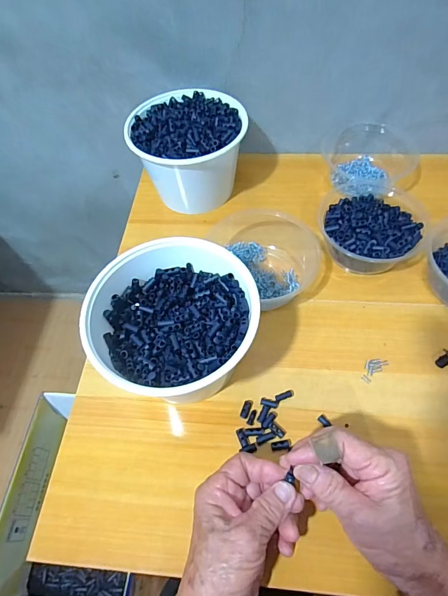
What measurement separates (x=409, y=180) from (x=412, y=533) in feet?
1.647

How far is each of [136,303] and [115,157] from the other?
38.8cm

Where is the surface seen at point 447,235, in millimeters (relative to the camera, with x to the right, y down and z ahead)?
(315, -89, 515)

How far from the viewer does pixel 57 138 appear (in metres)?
0.653

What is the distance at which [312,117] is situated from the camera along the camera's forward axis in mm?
575

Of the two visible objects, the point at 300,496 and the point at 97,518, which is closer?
the point at 300,496

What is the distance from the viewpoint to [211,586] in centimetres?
26.3

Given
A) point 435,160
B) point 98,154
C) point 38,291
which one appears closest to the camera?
point 435,160

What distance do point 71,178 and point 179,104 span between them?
1.022ft

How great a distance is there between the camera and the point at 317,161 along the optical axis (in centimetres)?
61.4

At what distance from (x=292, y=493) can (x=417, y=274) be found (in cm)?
33.3

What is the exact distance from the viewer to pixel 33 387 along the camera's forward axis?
3.186 ft

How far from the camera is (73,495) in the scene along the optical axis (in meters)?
0.369

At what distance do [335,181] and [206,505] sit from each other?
0.488 meters

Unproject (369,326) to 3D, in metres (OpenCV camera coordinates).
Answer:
(0.180, 0.035, 0.451)

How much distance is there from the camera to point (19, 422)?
936mm

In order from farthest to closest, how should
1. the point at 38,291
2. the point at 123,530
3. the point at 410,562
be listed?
the point at 38,291 → the point at 123,530 → the point at 410,562

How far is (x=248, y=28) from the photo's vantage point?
47.7 cm

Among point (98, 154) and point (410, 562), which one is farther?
point (98, 154)

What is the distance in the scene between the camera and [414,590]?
0.857 ft

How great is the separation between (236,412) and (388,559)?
7.24 inches

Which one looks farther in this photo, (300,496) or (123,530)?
(123,530)

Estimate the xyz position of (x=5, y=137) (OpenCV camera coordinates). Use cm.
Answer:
(-39.4, -28.9, 65.8)
